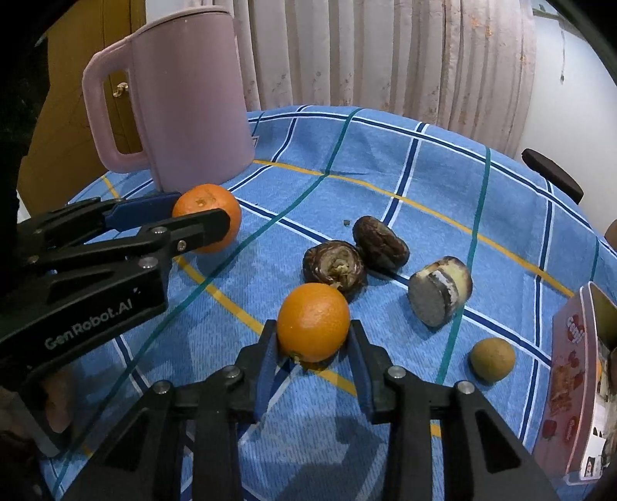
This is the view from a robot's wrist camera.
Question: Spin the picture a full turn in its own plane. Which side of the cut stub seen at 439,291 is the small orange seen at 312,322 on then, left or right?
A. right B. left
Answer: B. left

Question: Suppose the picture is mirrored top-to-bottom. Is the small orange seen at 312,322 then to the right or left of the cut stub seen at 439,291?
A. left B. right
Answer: A. left

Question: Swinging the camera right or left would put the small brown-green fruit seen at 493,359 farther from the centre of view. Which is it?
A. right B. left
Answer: B. left

